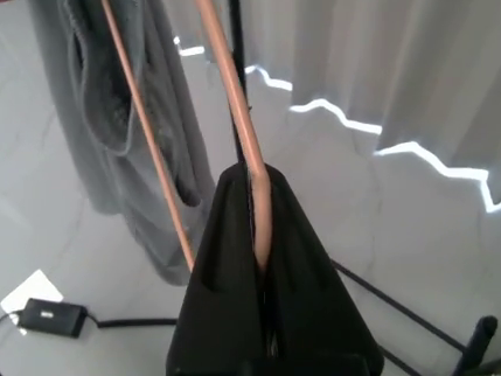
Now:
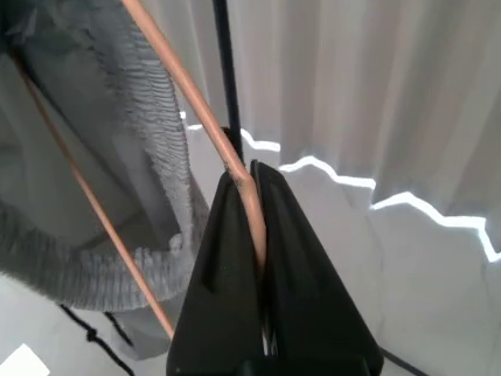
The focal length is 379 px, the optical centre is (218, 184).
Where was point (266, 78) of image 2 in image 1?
[283, 15]
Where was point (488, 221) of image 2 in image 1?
[490, 174]
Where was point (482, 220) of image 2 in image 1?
[485, 173]
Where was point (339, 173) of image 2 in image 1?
[349, 118]
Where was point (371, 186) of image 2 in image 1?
[378, 133]
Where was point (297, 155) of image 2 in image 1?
[309, 97]
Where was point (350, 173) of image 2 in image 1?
[360, 119]
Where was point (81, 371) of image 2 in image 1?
[88, 286]
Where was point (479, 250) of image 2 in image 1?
[478, 200]
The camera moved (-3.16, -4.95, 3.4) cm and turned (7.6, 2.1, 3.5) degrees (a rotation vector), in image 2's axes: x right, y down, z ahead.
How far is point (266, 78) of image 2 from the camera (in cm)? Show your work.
Same point in image 1: (283, 15)
Lens distortion: small
With the camera's turn undone = (283, 15) rotated by (-7.6, -2.1, -3.5) degrees = (258, 70)
Shift in x = 258 − 266 = -8 px, too small to triangulate
Estimated depth ≈ 147.7 cm
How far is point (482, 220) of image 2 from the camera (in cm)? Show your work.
Same point in image 1: (485, 173)
Lens distortion: small
With the camera's turn undone = (485, 173) rotated by (-7.6, -2.1, -3.5) degrees = (466, 207)
Shift in x = 466 − 482 = -16 px
Pixels from centre = 466 − 218 = 248 px
Depth = (focal length × move right − pixels from centre × move ahead) / shift = (379 × (-3.16) − 248 × 3.4) / (-16) = (-1197.64 − 843.2) / (-16) = -2040.84 / (-16) = 127.6 cm
